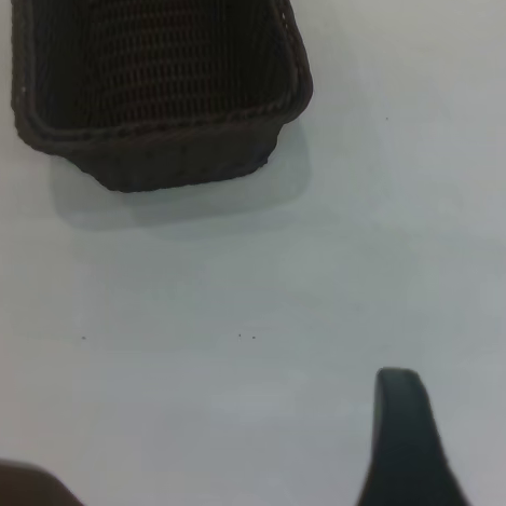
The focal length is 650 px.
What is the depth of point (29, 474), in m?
0.41
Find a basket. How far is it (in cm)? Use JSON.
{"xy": [166, 126], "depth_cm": 42.8}
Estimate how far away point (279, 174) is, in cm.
53.5
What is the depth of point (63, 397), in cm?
43.6
